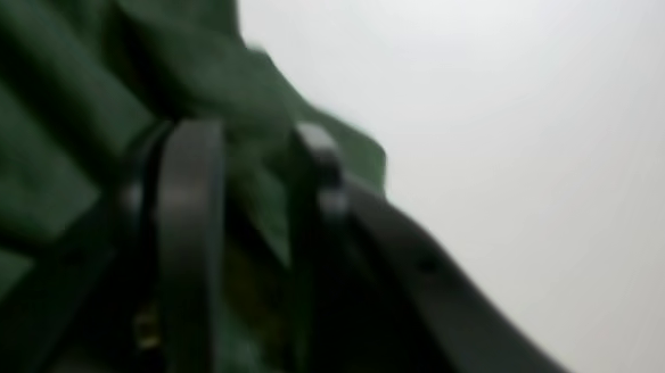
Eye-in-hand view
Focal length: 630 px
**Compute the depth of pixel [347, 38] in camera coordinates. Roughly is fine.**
Approximately 7 in

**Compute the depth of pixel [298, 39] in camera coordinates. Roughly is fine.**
Approximately 7 in

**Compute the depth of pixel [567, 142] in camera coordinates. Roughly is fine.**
Approximately 8 in

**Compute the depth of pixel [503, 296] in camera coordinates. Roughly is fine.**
Approximately 7 in

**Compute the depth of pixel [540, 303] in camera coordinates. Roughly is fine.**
Approximately 7 in

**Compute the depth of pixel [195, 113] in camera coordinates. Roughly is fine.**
Approximately 7 in

